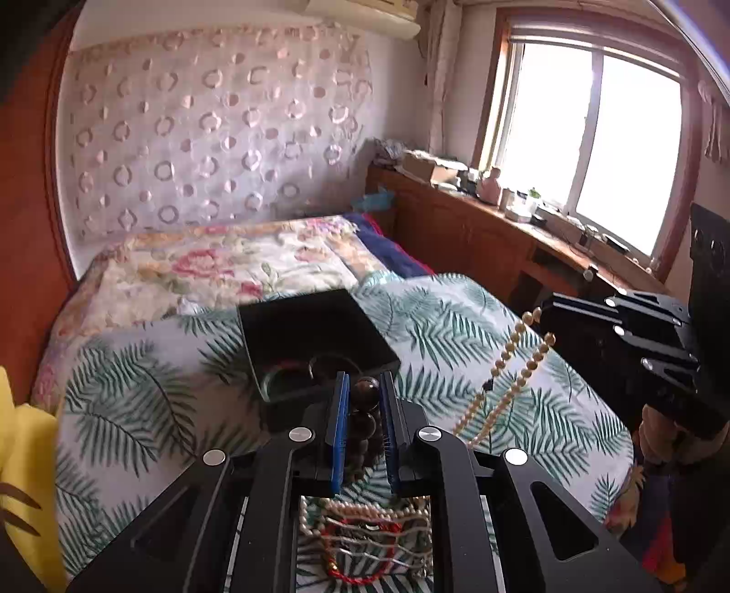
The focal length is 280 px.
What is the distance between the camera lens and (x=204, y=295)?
0.787 m

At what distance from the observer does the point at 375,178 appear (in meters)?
2.053

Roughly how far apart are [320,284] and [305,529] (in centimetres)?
83.5

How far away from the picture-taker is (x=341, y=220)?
1.472m

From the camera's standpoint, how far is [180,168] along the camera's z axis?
140.0 centimetres

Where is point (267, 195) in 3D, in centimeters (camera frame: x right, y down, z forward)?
(-71.5, -85.2, 186.0)

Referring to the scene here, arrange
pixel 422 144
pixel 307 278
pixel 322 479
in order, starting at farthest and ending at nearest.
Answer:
pixel 422 144
pixel 307 278
pixel 322 479

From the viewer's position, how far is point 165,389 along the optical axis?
231 millimetres

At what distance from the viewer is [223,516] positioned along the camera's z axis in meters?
0.049

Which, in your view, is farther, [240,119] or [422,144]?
[422,144]

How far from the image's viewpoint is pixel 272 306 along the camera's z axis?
0.289 metres

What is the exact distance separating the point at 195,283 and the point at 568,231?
1.809m

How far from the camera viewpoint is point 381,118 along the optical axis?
1.882 metres

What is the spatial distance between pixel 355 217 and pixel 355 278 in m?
0.657

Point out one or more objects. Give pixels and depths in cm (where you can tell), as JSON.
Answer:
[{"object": "palm-leaf cloth", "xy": [146, 411], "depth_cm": 20.4}, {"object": "floral cover", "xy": [219, 260], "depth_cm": 99.4}, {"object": "wooden desk", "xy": [479, 228], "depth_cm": 139.6}, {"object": "dark brown wooden bead bracelet", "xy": [365, 413]}, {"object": "red cord", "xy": [365, 538]}, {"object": "black open box", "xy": [315, 338], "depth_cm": 32.5}]

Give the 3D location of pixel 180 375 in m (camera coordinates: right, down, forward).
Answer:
(-0.198, 0.070, 0.250)

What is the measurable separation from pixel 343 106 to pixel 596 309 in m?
2.189
